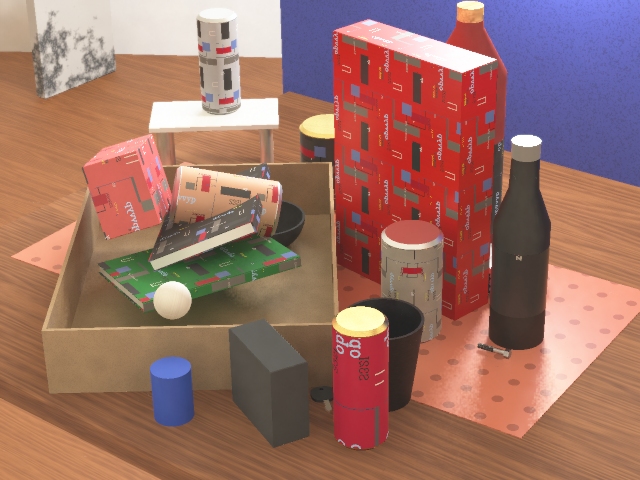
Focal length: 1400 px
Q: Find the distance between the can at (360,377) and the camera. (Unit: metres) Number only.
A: 1.30
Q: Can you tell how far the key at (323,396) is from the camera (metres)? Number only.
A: 1.42
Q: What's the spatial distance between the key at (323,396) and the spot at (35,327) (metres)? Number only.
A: 0.36
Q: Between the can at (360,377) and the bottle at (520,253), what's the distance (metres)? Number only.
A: 0.25
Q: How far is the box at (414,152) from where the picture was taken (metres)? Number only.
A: 1.51
